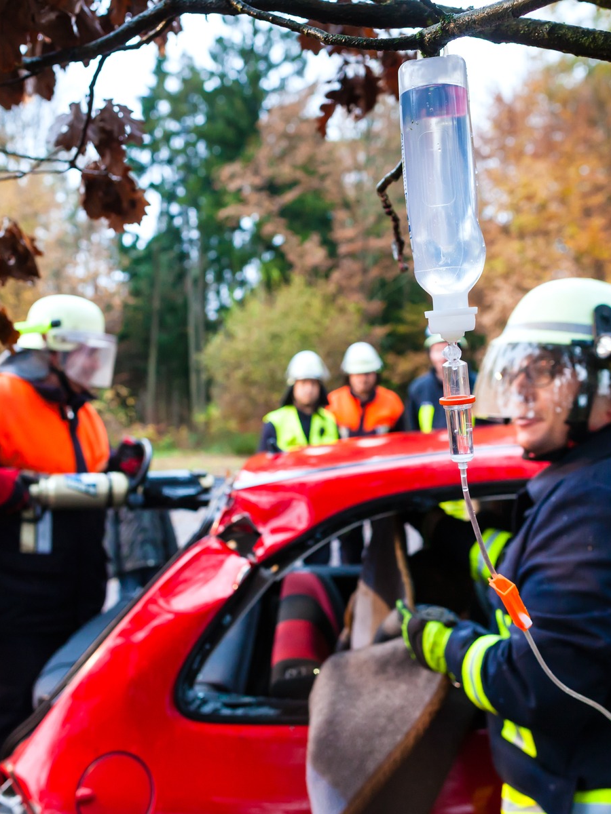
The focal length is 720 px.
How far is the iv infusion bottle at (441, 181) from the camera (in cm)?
90.9
